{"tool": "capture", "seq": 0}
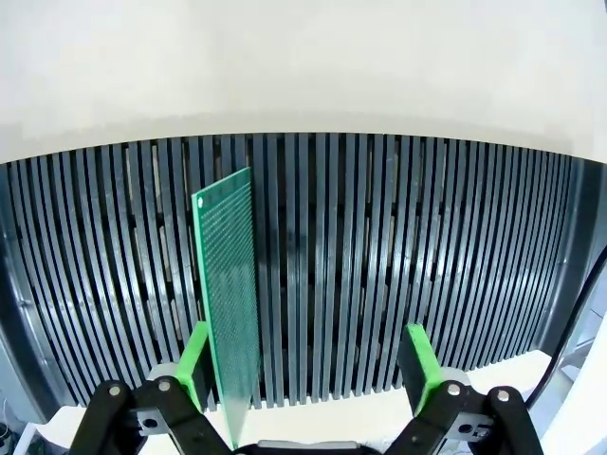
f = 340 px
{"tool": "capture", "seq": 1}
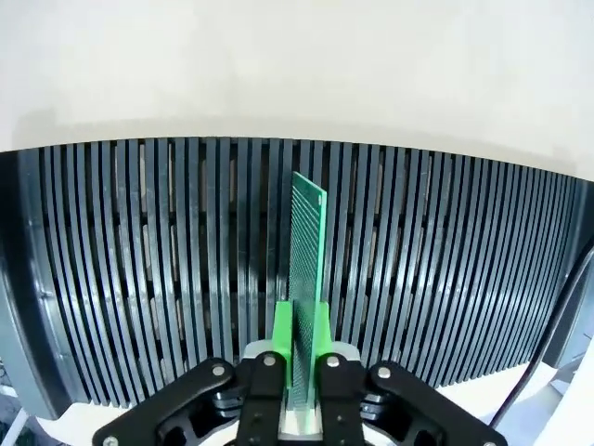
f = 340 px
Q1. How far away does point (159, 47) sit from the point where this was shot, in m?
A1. About 0.158 metres.

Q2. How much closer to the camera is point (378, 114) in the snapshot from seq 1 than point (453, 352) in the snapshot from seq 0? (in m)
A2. 0.043 metres.

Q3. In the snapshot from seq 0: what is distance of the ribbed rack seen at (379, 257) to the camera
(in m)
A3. About 0.195 metres.

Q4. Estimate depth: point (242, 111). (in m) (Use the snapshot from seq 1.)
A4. About 0.177 metres.

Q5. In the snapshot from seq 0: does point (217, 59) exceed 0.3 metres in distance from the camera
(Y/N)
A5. N.

